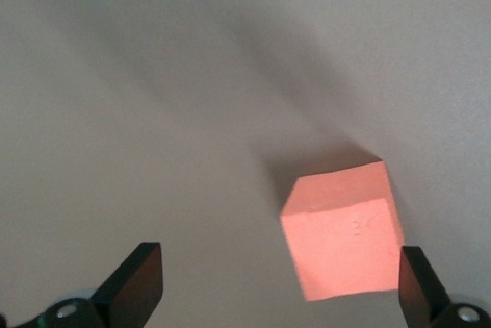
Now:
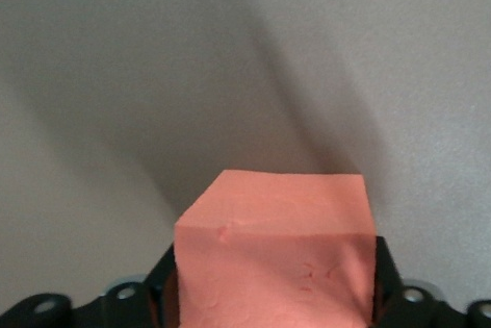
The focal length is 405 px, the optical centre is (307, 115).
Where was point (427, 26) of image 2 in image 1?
[410, 62]
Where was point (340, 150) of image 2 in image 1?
[373, 148]
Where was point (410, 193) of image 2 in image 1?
[422, 166]
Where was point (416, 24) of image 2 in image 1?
[403, 62]
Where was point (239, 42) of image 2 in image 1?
[298, 95]
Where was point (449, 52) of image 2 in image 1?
[428, 75]
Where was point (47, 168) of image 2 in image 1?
[198, 191]
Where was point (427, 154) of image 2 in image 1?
[428, 140]
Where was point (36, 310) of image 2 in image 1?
on the gripper
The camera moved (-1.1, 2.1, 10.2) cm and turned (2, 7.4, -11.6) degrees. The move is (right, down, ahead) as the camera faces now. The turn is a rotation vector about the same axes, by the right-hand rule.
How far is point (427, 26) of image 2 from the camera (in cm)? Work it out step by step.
Match in image 1: (410, 62)
Lens distortion: small
Without the rotation = (410, 62) rotated by (-2, -7.4, 11.6) degrees = (363, 93)
Disparity in y = 93 - 26 = 67 px
Pixels from centre = 93 - 115 = -22 px
Depth = (focal length * move down - pixels from centre * move ahead) / disparity = (405 * 2.1 - (-22) * 10.2) / 67 = (850.5 - (-224.4)) / 67 = 1074.9 / 67 = 16.0 cm
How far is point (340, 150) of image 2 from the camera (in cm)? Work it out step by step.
Match in image 1: (373, 148)
Lens distortion: small
Without the rotation = (373, 148) rotated by (-2, -7.4, 11.6) degrees = (311, 169)
Disparity in x = 311 - 340 = -29 px
Pixels from centre = 311 - 307 = 4 px
Depth = (focal length * move right - pixels from centre * move ahead) / disparity = (405 * (-1.1) - 4 * 10.2) / (-29) = (-445.5 - 40.8) / (-29) = -486.3 / (-29) = 16.8 cm
